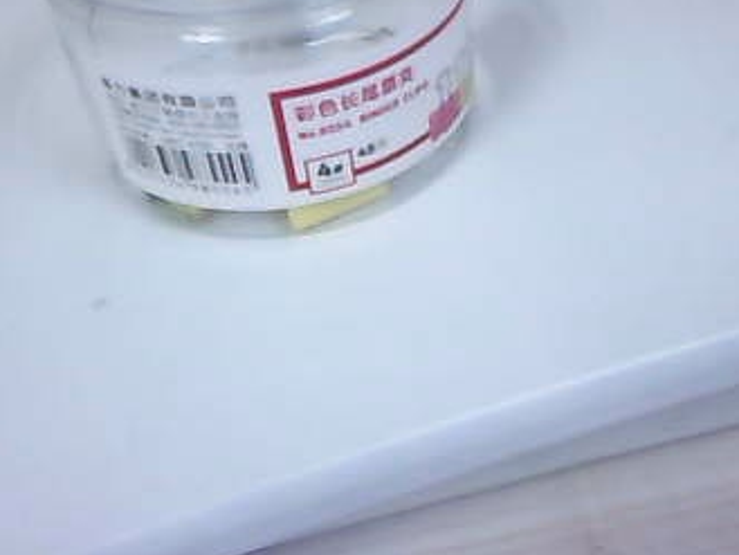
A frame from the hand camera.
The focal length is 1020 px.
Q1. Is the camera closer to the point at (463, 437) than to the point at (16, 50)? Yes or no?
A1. Yes.

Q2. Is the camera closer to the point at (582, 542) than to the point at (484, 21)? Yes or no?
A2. Yes.

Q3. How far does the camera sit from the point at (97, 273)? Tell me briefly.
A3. About 24.3 centimeters from the camera.

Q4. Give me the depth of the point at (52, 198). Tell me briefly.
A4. About 26.5 centimeters from the camera.

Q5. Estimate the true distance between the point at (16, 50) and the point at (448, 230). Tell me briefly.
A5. It's about 16.1 centimeters.

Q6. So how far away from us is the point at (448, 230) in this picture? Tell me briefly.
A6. Approximately 23.8 centimeters.

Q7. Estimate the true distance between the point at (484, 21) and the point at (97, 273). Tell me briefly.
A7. 13.5 centimeters or so.

